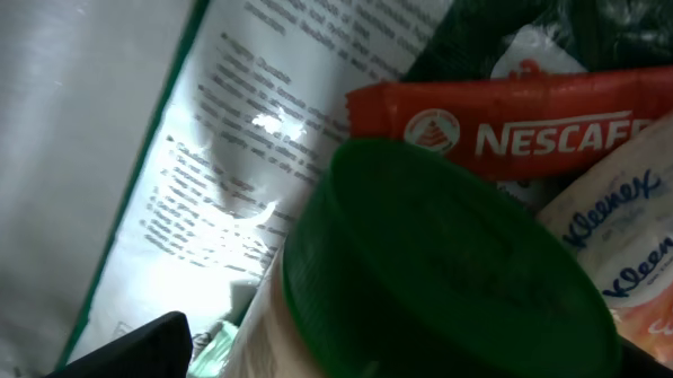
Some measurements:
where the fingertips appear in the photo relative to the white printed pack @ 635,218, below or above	below
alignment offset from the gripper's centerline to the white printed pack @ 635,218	6.7 cm to the right, 3.0 cm up
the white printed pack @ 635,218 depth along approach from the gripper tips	0.7 cm
